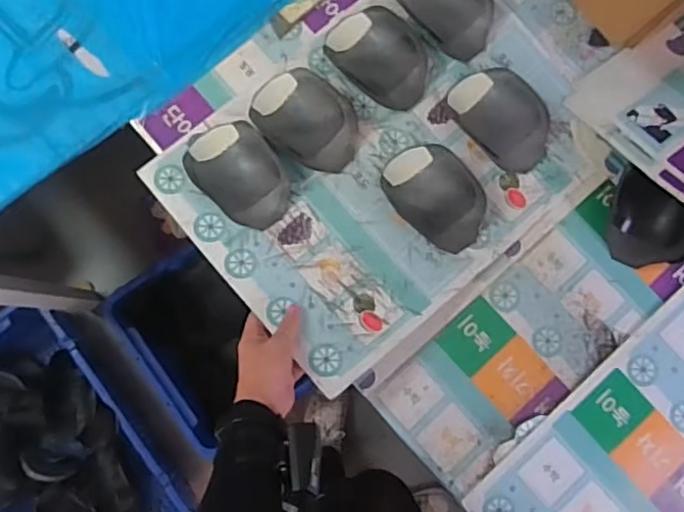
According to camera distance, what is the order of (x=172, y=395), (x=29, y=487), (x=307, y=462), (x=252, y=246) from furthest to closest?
(x=29, y=487) → (x=172, y=395) → (x=252, y=246) → (x=307, y=462)

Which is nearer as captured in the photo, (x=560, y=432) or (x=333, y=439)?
(x=560, y=432)

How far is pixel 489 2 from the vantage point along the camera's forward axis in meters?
0.82

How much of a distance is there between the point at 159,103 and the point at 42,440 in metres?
1.10

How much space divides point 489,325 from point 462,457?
174mm

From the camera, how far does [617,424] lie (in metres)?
0.79

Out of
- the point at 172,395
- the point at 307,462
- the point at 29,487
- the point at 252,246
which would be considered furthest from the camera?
the point at 29,487

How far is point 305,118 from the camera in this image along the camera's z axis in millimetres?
797

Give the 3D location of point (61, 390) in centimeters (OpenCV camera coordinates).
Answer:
(-67.0, 32.1, 144.0)

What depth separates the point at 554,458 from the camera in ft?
2.56

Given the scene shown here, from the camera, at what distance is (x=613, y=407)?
79.4 centimetres

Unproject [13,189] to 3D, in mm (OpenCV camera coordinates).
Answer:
(-443, -90, 813)

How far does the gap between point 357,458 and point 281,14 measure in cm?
108.8

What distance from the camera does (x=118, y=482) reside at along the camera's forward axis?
1.44 meters

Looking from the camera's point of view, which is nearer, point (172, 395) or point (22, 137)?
point (22, 137)

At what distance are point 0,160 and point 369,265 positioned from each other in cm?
50.9

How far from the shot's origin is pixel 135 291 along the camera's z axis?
1413 mm

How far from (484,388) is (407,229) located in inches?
8.98

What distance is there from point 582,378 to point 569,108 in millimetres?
369

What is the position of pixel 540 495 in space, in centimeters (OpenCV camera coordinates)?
(25.6, 30.9, 77.7)

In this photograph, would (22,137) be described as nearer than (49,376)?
Yes

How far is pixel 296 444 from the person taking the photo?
2.007 feet

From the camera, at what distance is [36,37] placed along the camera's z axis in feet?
2.70
